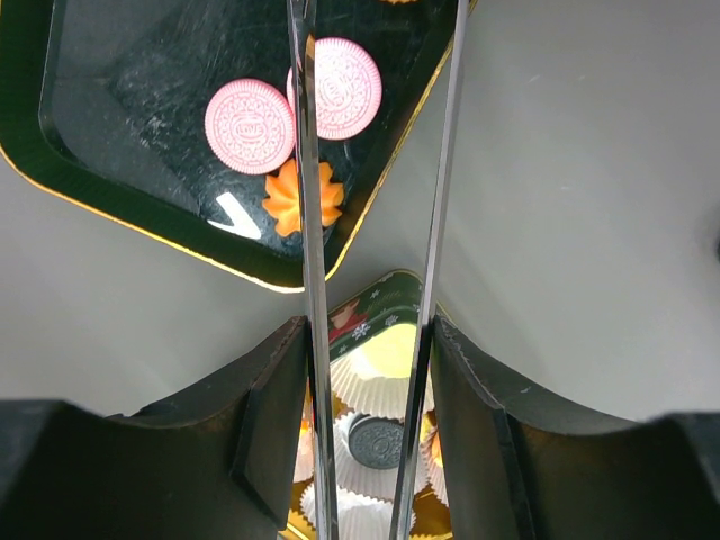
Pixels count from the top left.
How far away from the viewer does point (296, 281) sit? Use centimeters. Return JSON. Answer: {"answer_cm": 24.2}
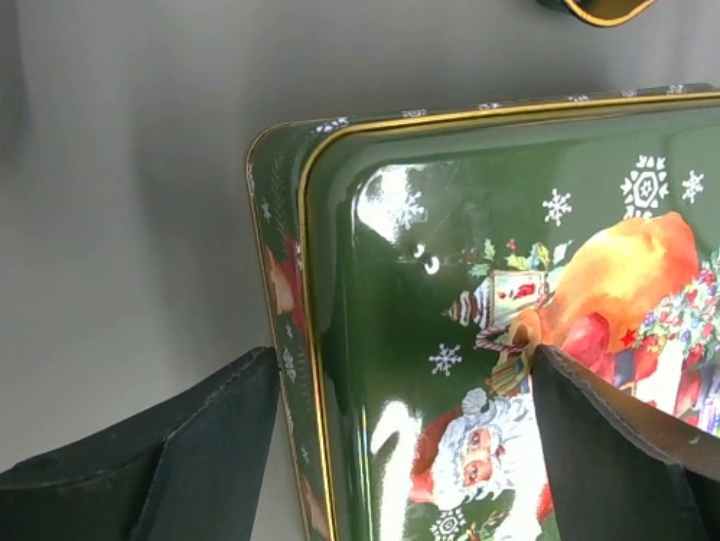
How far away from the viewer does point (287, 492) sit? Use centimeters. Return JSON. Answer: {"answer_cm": 20.4}
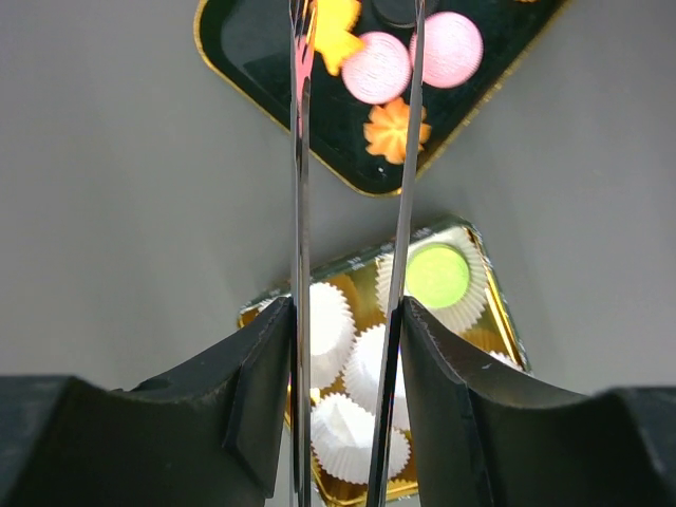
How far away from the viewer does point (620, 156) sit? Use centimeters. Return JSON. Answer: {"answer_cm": 27.3}
